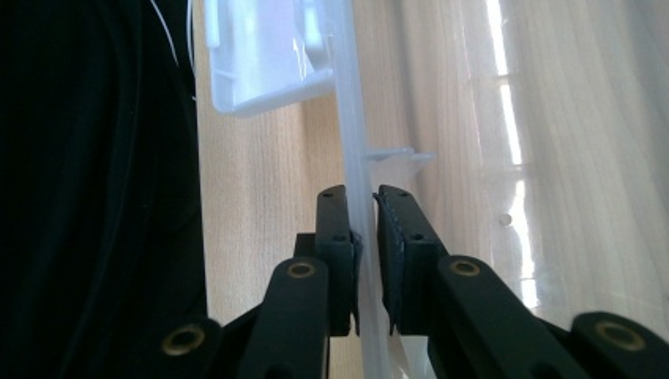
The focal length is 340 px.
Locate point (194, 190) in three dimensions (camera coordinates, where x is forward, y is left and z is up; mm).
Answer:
(250, 101, -1)

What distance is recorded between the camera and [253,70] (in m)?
0.116

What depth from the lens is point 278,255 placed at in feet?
0.589

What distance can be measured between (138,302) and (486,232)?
218 mm

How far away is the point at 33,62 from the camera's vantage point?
0.604 ft

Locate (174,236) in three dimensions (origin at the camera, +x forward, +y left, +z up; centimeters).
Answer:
(23.9, 11.1, -3.3)

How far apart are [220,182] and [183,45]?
0.488ft

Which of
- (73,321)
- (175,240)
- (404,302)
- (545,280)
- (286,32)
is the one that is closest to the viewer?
(404,302)

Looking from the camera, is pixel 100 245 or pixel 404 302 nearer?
pixel 404 302

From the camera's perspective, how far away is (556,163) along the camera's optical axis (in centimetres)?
17.5

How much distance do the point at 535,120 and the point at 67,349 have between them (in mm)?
286

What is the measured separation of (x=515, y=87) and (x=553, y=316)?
0.118 m

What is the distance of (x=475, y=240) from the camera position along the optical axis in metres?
0.174

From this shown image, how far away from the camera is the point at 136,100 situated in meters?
0.217

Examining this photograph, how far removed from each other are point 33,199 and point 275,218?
0.124 meters

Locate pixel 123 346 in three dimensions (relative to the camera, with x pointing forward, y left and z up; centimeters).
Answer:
(22.3, 13.7, -10.3)

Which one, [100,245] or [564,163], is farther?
[100,245]

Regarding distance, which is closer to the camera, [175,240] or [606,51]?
[606,51]

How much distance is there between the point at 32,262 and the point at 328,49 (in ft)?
0.630

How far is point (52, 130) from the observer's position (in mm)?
185

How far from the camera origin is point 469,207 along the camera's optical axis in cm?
17.5

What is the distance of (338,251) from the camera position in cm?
6.9

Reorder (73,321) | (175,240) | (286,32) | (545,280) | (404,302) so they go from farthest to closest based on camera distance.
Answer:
(175,240)
(73,321)
(545,280)
(286,32)
(404,302)
